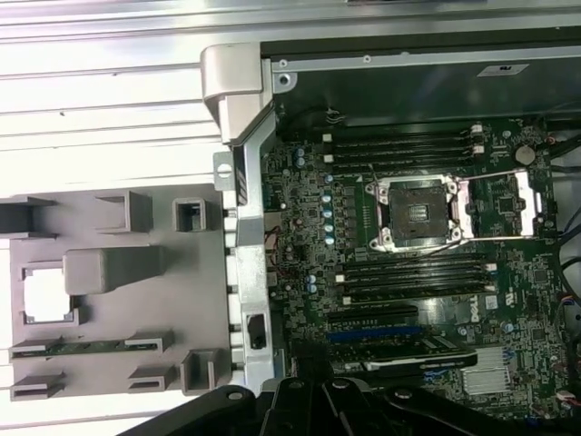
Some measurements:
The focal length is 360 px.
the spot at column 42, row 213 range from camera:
37 centimeters
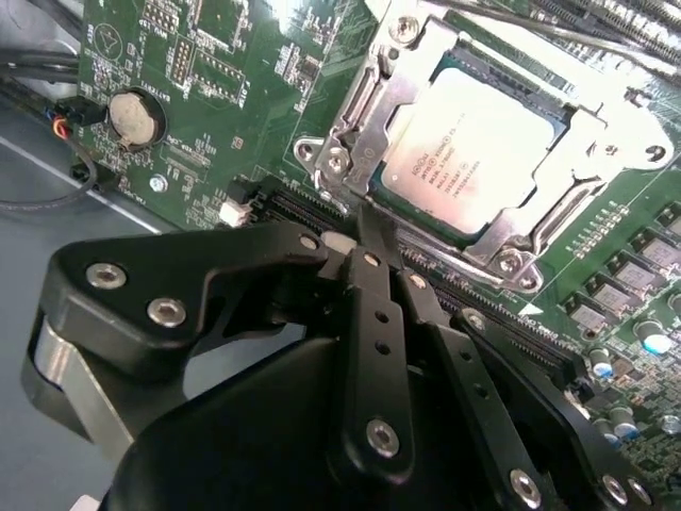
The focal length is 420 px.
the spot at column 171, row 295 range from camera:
8 centimeters
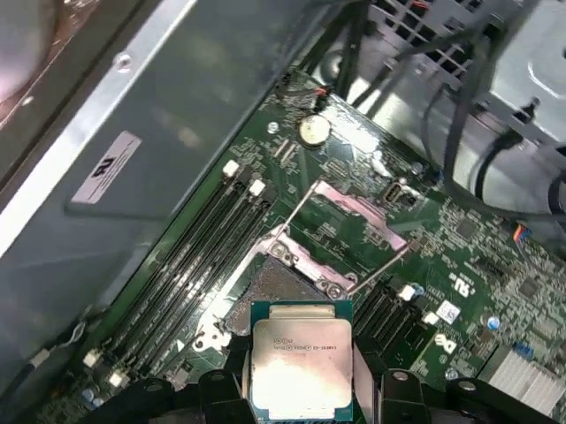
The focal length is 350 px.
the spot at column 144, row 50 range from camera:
9 centimeters
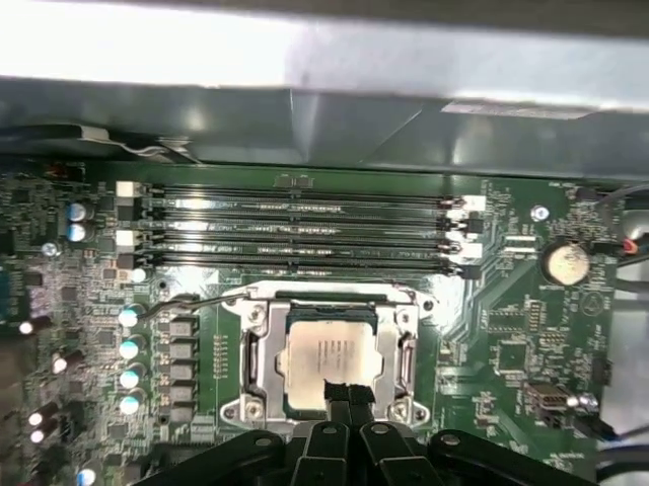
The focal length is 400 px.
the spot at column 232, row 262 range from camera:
19 centimeters
